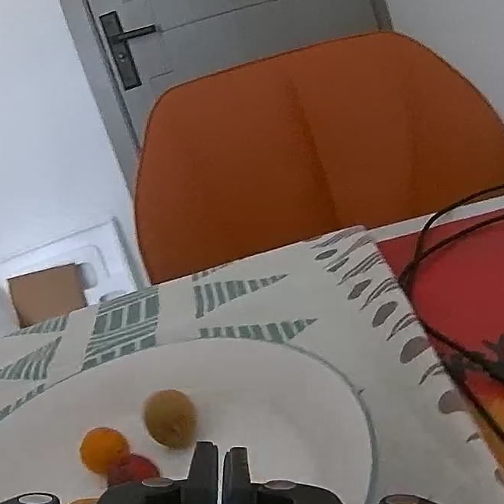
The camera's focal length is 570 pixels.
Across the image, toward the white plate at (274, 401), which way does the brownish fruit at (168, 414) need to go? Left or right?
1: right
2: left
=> 1
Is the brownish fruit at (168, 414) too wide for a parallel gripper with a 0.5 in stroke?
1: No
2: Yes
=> 2
